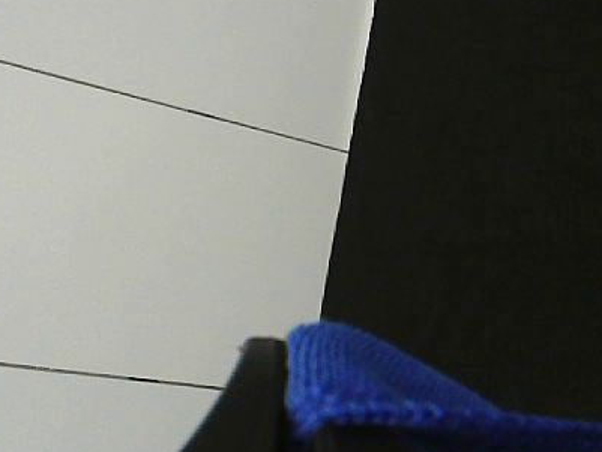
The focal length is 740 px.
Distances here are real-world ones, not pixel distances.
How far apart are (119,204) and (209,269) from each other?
0.17 metres

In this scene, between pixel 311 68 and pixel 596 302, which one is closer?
pixel 596 302

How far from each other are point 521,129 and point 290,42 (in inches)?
18.71

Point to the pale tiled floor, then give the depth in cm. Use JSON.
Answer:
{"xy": [39, 95], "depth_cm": 104.0}

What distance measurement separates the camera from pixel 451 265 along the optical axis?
907 mm

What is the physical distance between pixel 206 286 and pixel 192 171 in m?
0.17

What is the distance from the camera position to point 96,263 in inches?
41.75

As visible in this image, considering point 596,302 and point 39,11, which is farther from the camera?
point 39,11

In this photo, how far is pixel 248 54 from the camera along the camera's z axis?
115.1cm

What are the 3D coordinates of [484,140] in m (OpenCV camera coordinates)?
(0.219, -0.103, 0.889)

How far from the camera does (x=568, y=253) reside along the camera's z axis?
73.0cm

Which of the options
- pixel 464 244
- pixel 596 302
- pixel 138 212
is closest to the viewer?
pixel 596 302

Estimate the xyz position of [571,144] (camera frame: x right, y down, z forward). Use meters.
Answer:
(0.272, -0.082, 0.750)

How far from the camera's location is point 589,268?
702 millimetres

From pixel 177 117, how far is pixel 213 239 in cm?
19.2

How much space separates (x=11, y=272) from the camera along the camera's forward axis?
101.8 centimetres

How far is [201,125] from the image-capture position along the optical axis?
112.4 cm

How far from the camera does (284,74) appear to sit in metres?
1.17
